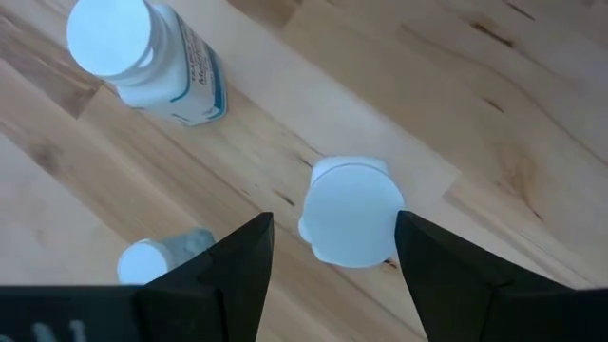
Input: If you slide a card upward over the picture from the bottom, which of the white cap at (146,261) or the white bottle at (134,44) disappears sooner?
Output: the white cap
Input: Would packing the white cap at (146,261) away shrink the tally of items right of the gripper in the camera's view?
Output: no
Input: Would a small move of the gripper to the camera's left take it farther from the white cap at (146,261)?
Output: no
